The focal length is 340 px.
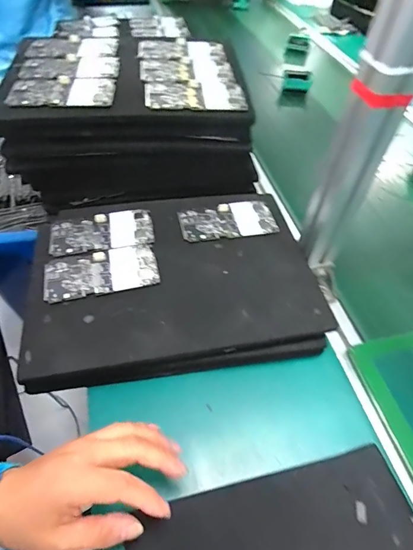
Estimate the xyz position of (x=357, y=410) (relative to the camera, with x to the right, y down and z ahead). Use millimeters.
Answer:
(166, 149, 375)

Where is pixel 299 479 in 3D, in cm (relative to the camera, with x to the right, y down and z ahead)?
(8.7, 19.0, 31.8)

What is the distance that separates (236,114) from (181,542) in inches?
18.72

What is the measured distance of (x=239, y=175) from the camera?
0.56 m

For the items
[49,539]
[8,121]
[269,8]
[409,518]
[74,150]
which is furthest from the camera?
[269,8]

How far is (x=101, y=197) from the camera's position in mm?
550

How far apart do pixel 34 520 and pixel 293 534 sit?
0.683 feet

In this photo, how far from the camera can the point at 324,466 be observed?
32.6cm

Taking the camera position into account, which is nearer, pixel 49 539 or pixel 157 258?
pixel 49 539

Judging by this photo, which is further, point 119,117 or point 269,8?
point 269,8

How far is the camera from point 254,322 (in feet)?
1.27

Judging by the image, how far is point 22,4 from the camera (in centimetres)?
93.8

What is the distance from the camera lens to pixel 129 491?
246mm

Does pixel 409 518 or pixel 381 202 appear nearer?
pixel 409 518

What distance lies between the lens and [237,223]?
0.48m

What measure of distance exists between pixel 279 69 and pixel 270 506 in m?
1.14

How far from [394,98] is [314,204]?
13.9cm

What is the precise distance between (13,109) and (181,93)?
21.4 cm

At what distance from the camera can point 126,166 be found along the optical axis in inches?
20.15

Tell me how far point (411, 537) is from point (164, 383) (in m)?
0.27

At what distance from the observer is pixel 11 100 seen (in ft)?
1.41

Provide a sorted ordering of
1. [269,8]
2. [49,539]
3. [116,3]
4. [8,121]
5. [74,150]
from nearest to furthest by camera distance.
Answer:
[49,539] → [8,121] → [74,150] → [116,3] → [269,8]

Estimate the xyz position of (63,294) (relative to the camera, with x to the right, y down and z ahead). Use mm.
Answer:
(-166, 23, 396)
